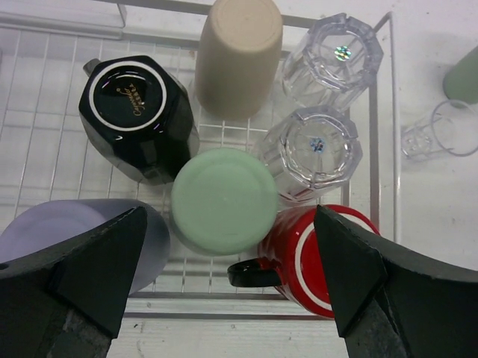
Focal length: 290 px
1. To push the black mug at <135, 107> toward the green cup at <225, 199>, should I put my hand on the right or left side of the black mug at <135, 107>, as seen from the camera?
left
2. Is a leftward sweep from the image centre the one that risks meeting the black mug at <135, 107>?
yes
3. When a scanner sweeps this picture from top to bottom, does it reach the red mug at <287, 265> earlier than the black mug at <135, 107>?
no
